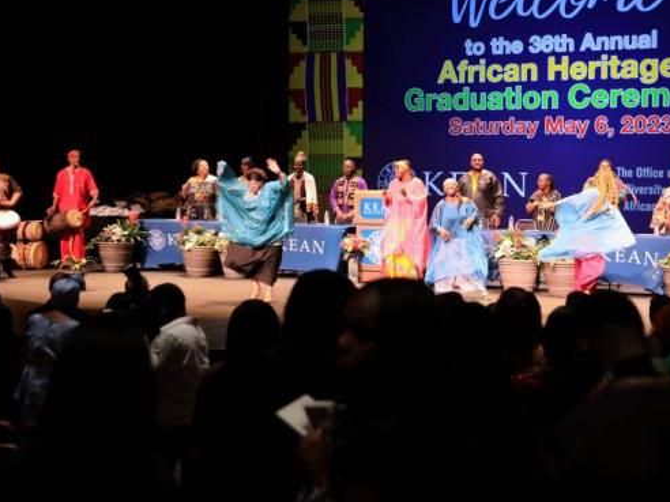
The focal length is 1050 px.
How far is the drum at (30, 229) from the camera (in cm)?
1378.1
